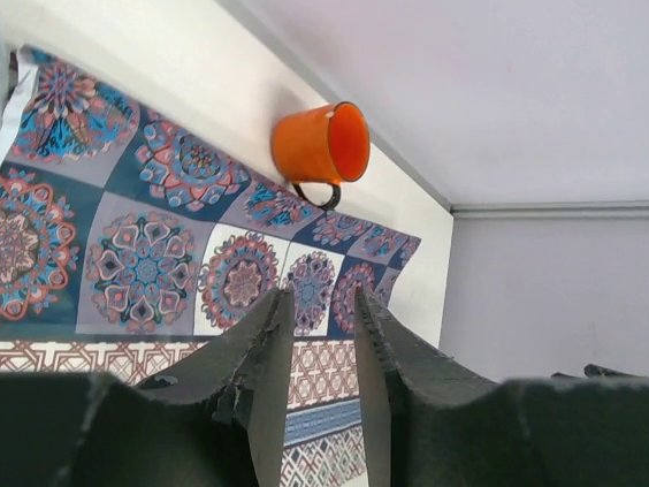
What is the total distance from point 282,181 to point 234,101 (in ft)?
0.36

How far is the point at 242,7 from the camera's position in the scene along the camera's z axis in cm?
48.9

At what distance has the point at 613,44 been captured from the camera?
460mm

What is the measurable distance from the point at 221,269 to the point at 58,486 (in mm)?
447

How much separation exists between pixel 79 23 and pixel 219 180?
0.16 metres

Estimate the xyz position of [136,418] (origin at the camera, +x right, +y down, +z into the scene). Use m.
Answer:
(-0.016, 0.015, 0.038)

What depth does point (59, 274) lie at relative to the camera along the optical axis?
0.34m

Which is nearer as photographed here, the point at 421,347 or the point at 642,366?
the point at 421,347

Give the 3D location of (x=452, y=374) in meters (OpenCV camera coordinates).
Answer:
(0.022, 0.023, 0.078)

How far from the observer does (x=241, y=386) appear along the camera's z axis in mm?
71

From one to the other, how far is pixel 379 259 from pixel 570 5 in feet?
1.32

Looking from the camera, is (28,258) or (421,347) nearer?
(421,347)

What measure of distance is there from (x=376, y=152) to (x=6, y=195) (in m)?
0.54

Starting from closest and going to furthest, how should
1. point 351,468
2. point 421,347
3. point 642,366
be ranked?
point 421,347, point 351,468, point 642,366

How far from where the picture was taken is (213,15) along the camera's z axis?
0.46 metres

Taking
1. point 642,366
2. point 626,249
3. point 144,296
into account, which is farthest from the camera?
point 626,249

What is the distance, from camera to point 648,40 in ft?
1.47

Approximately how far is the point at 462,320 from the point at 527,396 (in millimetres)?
1012

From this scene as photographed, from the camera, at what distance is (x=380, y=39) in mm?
516

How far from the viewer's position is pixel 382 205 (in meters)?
0.75

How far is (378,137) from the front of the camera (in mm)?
739

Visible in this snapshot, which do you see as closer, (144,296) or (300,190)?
(144,296)

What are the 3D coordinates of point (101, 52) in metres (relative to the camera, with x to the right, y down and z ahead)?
(-0.181, -0.155, 0.362)
